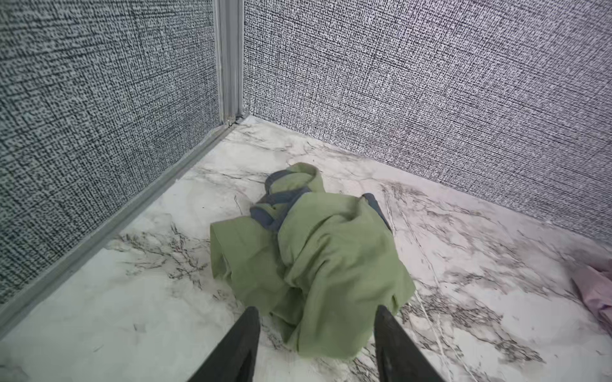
1. i need the depth for the spot at pixel (431, 31)
[cm] Leave out the unit.
38.4
2. Of the spot at pixel (415, 151) and the spot at pixel (167, 286), which lies nearer to the camera?
spot at pixel (167, 286)
3. the depth at the spot at pixel (240, 303) (cm)? Leave out the unit.
23.4
4. Could you estimate how far the spot at pixel (139, 89) is from the camera (cm)? Leave out the unit.
30.0
5. From the camera's point of view, is the spot at pixel (321, 367) more than 30 cm away? (Y/N)
N
